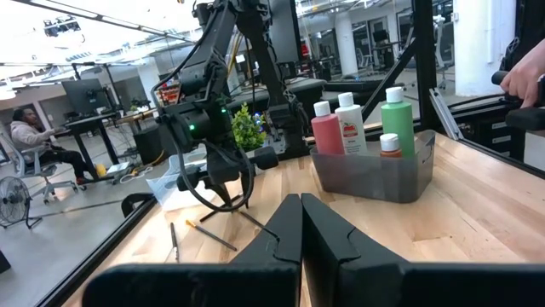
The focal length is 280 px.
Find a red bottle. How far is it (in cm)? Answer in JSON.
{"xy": [326, 128], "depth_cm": 50.2}
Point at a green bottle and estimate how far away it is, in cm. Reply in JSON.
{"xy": [396, 109], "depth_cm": 45.9}
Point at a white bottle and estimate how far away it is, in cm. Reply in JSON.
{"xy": [349, 111], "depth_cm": 52.8}
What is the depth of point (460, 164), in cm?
51.9
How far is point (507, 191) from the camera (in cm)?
40.7
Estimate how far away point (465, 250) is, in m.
0.32
